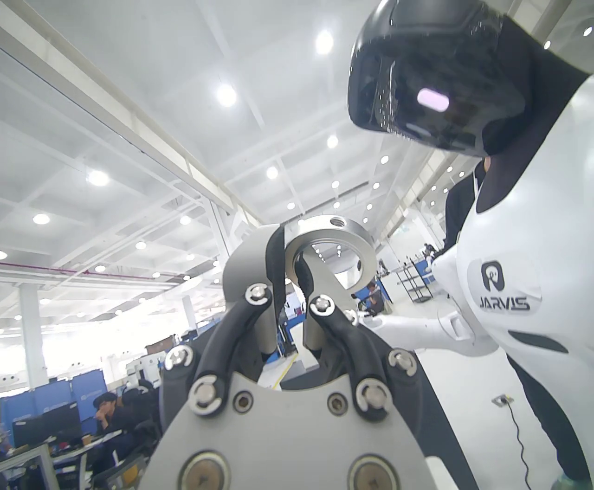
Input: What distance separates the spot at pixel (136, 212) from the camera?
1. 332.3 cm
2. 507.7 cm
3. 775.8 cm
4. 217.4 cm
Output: 2
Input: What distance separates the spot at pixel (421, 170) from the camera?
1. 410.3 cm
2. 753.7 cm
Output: 2
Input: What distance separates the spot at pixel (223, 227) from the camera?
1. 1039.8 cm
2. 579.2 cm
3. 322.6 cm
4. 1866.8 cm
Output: 2
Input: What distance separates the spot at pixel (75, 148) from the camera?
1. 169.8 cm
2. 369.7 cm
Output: 2
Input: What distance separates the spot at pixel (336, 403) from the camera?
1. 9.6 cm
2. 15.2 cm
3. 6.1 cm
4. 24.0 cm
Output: 3
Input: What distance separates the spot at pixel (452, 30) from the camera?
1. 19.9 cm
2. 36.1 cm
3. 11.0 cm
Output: 1
